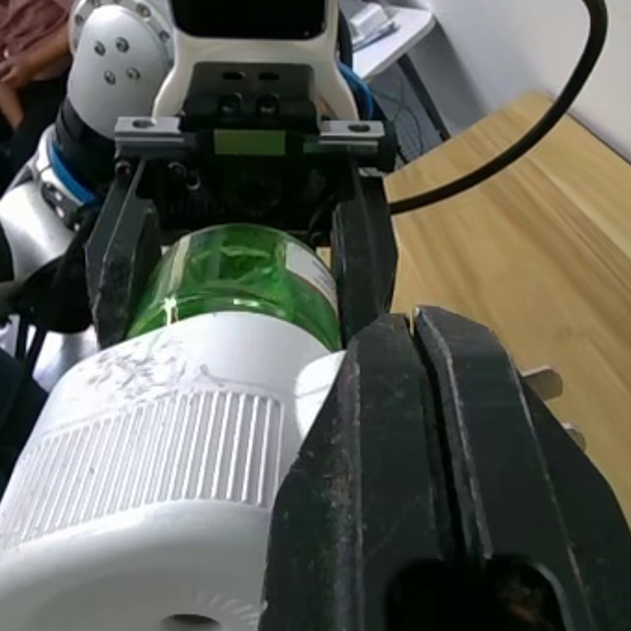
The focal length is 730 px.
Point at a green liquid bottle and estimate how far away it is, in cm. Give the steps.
Pixel: (255, 270)
Endpoints: (152, 278), (334, 290)
Apparent span = √((334 − 152)² + (290 − 278)²) = 182 px
Actual span ≈ 4.0 cm
Distance = focal length × actual span ÷ apparent span = 730 × 4.0 ÷ 182 = 16.0 cm
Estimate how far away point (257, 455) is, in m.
0.095
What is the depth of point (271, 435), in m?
0.099
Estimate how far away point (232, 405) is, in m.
0.101
